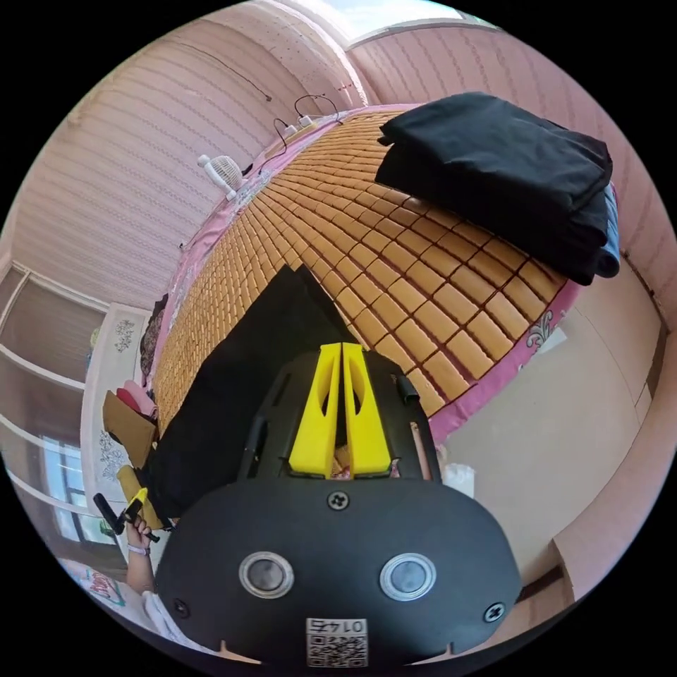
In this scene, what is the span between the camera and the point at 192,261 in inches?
33.82

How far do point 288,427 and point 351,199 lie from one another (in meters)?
0.32

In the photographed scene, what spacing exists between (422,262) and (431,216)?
64 mm

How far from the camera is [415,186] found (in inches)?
6.26

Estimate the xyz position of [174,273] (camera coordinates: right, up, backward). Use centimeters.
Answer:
(-138.0, 59.8, -124.6)

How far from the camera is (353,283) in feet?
0.71

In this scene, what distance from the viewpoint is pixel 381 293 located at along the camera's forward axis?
0.637 ft

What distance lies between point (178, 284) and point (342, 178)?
4.004 ft

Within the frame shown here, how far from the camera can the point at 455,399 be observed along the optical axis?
137 millimetres

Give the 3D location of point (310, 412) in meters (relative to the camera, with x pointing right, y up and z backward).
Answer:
(-0.012, -0.026, -0.075)

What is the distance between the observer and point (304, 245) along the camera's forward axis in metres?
0.29

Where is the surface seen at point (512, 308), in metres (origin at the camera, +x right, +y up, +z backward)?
(0.140, 0.030, -0.123)

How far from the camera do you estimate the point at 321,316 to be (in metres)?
0.23

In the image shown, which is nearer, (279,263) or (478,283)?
(478,283)

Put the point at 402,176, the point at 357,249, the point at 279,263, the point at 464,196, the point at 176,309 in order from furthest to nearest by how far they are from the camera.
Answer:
the point at 176,309, the point at 279,263, the point at 357,249, the point at 402,176, the point at 464,196

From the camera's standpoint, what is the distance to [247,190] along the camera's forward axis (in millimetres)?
682

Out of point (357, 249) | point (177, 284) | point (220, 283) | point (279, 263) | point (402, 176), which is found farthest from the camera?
point (177, 284)

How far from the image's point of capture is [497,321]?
12.8 centimetres

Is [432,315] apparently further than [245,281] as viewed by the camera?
No

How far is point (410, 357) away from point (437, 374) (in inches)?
1.09

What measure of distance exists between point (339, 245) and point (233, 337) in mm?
240

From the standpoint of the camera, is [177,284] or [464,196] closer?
[464,196]

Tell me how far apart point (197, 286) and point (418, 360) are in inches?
31.21
